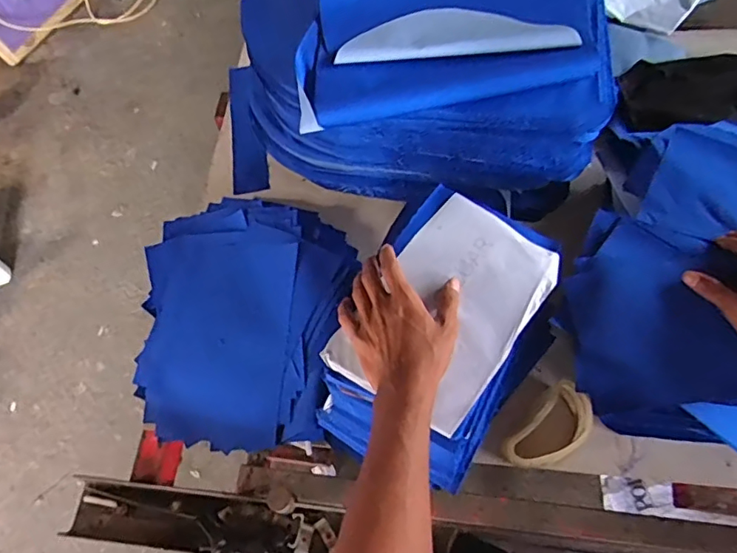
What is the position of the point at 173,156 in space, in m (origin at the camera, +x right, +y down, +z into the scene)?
(-0.659, -0.405, 1.794)

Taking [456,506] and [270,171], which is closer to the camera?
[270,171]

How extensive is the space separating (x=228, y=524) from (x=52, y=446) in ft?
3.67

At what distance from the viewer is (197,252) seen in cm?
71.8

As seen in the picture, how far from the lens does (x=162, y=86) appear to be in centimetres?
188.9

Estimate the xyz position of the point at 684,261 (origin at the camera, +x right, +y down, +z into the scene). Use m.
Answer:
(0.349, -0.017, 0.587)

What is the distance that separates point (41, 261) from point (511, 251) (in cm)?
157.8

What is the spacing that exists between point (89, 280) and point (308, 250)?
1203mm

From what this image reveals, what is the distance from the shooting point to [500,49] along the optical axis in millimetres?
619

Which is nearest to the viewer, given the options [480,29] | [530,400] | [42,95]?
[480,29]

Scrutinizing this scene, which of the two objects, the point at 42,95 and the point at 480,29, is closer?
the point at 480,29

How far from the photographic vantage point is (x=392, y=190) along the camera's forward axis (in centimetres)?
74.1

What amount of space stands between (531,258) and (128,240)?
1442 mm

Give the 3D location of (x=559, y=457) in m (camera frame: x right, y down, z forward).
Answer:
(0.218, 0.207, 0.609)

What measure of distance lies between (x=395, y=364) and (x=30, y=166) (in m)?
1.75

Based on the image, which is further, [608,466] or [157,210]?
[157,210]

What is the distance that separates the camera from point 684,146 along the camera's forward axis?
656 millimetres

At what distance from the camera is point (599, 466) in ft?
2.02

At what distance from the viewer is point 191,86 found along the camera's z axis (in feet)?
6.18

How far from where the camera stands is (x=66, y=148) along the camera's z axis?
1.76 m

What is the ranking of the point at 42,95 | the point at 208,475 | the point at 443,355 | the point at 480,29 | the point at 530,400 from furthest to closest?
1. the point at 42,95
2. the point at 208,475
3. the point at 530,400
4. the point at 480,29
5. the point at 443,355

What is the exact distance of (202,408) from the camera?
645mm

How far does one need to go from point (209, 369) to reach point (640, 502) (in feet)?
3.85
